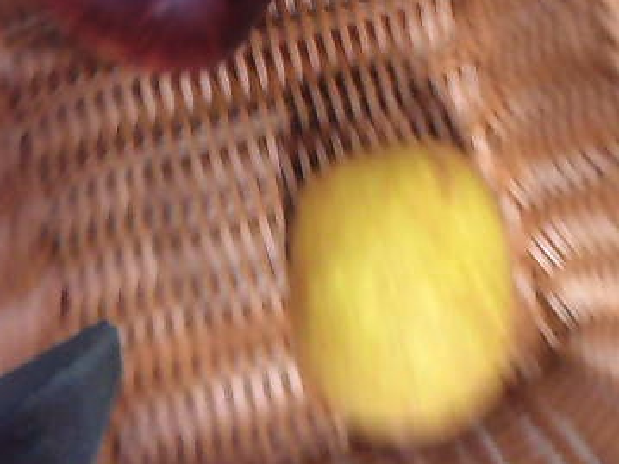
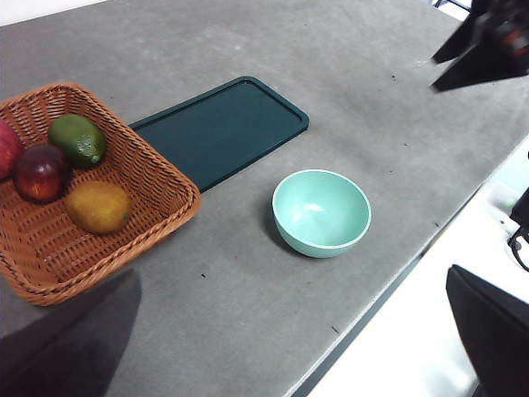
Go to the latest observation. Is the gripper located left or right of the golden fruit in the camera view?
right

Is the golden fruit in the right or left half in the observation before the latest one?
right

